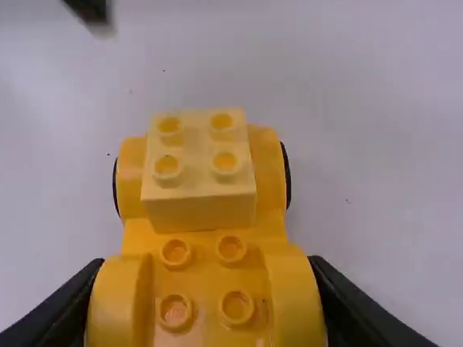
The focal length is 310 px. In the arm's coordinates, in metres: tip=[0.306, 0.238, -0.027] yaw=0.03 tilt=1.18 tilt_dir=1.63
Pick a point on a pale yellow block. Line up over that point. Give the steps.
Pale yellow block: at (198, 169)
Going straight down, the gripper lands at: (211, 275)
Error right in the picture ≈ -0.001 m
Error up in the picture ≈ 0.014 m
Picture right, in the arm's axes = (cos(yaw), sin(yaw)) = (cos(0.03), sin(0.03)) = (1.000, 0.030)
Picture up, in the arm's axes = (-sin(yaw), cos(yaw)) = (-0.030, 1.000)
Move = error right · picture right + error up · picture up = -0.001 · (1.000, 0.030) + 0.014 · (-0.030, 1.000) = (-0.001, 0.014) m
New position = tip + move = (0.306, 0.238) + (-0.001, 0.014) = (0.305, 0.252) m
Distance to move = √((-0.001)² + 0.014²) = 0.014 m
Already lined up (within 0.02 m)? 0.014 < 0.02, so yes
